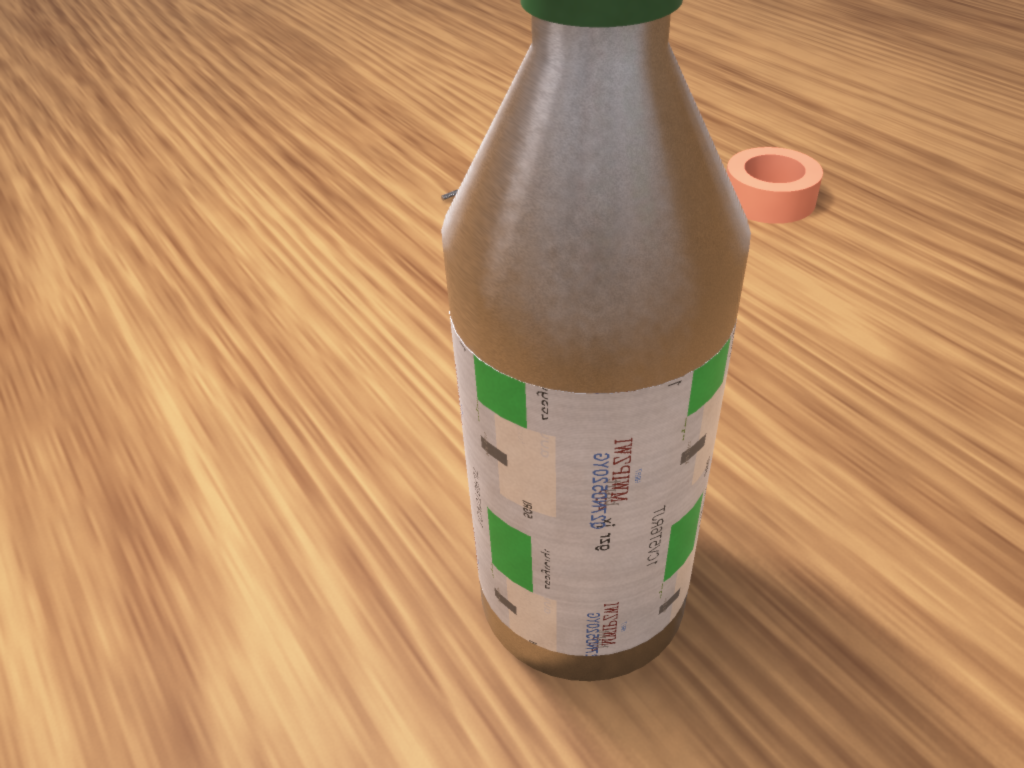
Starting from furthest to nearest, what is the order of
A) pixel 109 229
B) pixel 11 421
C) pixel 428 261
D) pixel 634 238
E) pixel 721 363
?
pixel 109 229, pixel 428 261, pixel 11 421, pixel 721 363, pixel 634 238

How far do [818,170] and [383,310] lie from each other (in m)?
0.243

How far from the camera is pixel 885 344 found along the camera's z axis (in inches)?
14.51

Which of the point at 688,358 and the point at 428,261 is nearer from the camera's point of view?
the point at 688,358

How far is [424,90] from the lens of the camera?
0.590 metres

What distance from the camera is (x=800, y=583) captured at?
0.280 meters

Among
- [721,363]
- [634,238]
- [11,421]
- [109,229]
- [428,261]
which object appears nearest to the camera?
[634,238]

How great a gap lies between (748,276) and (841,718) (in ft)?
0.736

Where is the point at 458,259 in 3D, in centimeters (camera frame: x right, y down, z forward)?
(-1.1, -2.6, 17.6)

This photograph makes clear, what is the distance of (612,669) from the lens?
25.3 centimetres

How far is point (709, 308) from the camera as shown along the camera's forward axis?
170 millimetres

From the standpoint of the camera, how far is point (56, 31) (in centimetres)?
71.1

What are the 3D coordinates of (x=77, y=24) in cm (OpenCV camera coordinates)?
(-37.5, -31.0, 72.2)

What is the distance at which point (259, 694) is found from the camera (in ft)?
0.845

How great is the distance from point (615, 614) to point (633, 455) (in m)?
0.064

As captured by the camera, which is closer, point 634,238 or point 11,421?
point 634,238

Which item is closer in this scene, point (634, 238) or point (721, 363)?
point (634, 238)

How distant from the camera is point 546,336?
0.168 m

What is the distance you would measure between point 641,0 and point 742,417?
22.3 cm

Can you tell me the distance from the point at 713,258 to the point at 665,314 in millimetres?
15

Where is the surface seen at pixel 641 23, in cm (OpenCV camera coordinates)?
(2.3, -6.3, 14.7)

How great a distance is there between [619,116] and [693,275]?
1.34 inches

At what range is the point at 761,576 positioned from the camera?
0.282 meters
